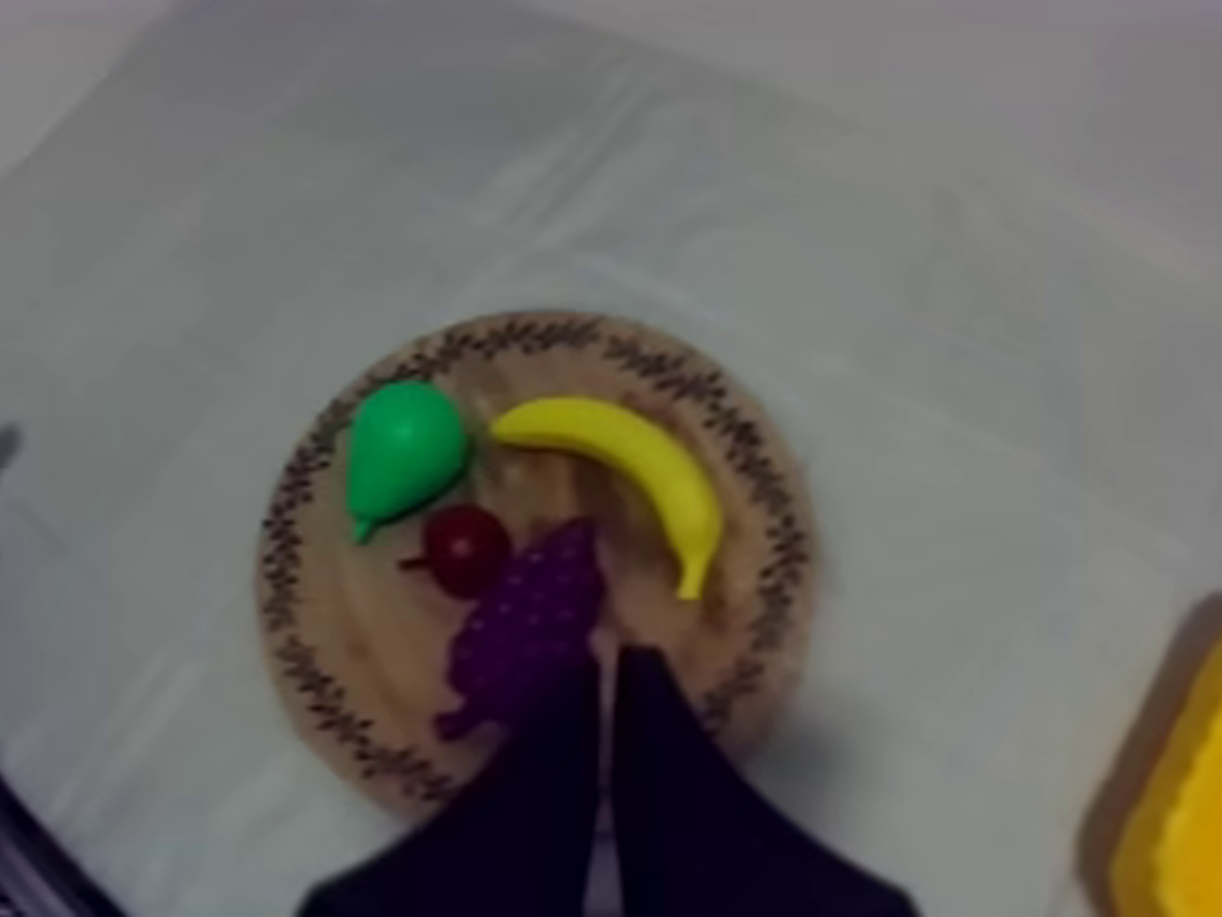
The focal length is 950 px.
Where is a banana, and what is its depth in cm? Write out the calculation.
Location: (589, 428)
Edge pixels: (539, 400), (714, 549)
Span in pixels = √((714 − 539)² + (549 − 400)²) = 230 px
Real span ≈ 12.2 cm
Distance = focal length × real span / span in pixels = 950 × 12.2 / 230 = 50.4 cm
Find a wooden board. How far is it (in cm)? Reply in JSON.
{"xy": [362, 623], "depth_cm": 49.2}
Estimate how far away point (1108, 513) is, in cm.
49.2
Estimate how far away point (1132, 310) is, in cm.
54.5
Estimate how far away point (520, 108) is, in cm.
64.6
